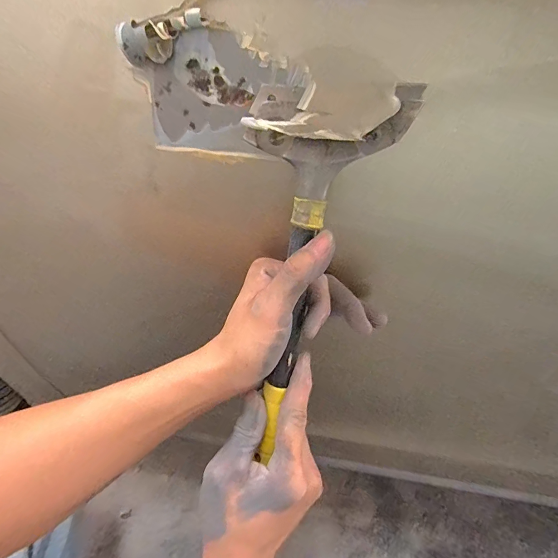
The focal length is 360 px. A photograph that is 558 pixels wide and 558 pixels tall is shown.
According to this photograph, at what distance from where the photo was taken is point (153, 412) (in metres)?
0.252

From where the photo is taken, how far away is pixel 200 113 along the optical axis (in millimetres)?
241

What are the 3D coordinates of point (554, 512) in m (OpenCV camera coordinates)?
(0.587, 0.498, 0.773)

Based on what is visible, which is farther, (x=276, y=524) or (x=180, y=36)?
(x=276, y=524)

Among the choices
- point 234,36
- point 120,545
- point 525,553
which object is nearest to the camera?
point 234,36

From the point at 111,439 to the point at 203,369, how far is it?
78 millimetres

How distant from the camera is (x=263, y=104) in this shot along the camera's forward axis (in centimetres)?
23.0

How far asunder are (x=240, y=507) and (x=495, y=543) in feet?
2.621

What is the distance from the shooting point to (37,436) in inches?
9.25

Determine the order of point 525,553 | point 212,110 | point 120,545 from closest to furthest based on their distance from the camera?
point 212,110, point 120,545, point 525,553

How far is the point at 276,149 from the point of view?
0.771 feet

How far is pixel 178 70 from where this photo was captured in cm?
23.1

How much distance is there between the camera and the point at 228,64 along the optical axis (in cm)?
22.5

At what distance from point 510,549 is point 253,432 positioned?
81.9 centimetres

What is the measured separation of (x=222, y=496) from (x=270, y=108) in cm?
26.1

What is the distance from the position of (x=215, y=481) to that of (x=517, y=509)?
861 millimetres

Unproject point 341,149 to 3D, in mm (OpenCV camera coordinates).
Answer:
(39, -80, 224)

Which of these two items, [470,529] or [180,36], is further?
[470,529]

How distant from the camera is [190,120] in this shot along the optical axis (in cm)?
24.4

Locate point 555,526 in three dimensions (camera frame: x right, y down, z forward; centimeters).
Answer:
(58.8, 52.4, 77.0)

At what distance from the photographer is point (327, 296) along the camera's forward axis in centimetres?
26.1

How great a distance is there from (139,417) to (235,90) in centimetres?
22.7
